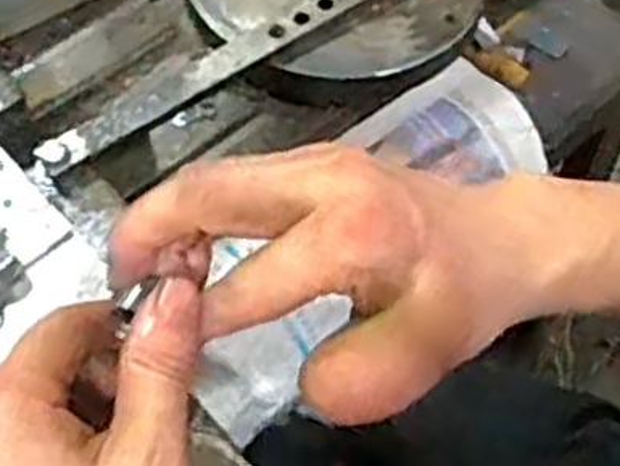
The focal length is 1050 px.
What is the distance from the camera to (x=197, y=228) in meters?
0.315

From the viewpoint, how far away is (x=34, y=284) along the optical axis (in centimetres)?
48.3

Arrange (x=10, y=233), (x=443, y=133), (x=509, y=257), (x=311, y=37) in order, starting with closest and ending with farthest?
(x=509, y=257) → (x=10, y=233) → (x=311, y=37) → (x=443, y=133)

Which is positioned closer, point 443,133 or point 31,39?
point 443,133

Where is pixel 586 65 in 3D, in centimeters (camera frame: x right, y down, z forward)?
(21.7, -13.1, 80.4)

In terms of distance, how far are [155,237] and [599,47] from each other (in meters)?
0.593

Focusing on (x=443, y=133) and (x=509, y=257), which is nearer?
(x=509, y=257)

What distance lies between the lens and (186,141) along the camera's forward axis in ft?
2.082

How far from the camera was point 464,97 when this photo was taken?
0.734 metres

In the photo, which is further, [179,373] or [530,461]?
[530,461]

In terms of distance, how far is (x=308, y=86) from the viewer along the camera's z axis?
2.067 feet

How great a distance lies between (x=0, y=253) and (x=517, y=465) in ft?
1.110

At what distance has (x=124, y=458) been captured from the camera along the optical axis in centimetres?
28.7

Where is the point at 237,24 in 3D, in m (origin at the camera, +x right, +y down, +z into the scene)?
(-0.043, -0.124, 0.626)

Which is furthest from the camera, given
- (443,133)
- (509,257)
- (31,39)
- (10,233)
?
(31,39)

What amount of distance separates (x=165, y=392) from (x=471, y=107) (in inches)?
18.68

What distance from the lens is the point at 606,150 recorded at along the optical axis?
858mm

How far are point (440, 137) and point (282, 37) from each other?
0.523 feet

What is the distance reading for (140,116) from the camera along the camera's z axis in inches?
22.72

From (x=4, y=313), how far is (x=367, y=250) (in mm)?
231

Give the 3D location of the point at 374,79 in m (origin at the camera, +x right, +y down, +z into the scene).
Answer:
(0.038, -0.090, 0.614)

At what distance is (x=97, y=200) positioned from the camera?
0.567 metres
